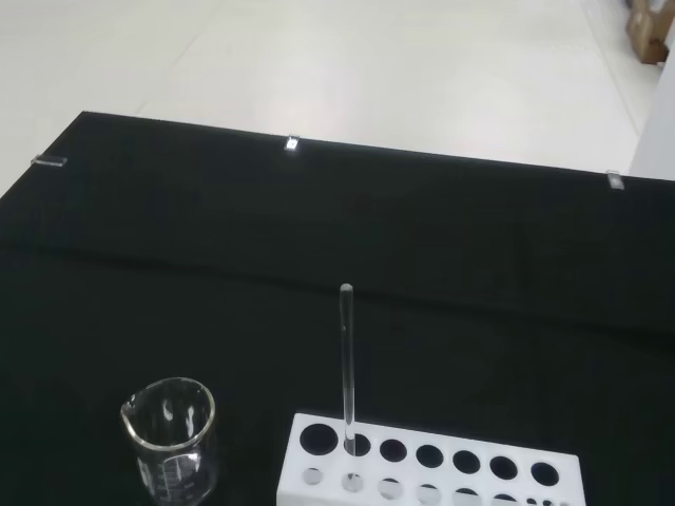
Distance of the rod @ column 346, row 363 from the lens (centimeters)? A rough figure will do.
46 cm

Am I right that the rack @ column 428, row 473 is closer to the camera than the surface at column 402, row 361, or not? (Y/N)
Y

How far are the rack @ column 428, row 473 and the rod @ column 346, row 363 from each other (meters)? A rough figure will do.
0.11 m

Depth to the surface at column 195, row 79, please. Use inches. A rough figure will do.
97 in

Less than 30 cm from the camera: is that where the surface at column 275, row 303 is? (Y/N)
N

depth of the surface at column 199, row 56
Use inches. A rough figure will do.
103 in

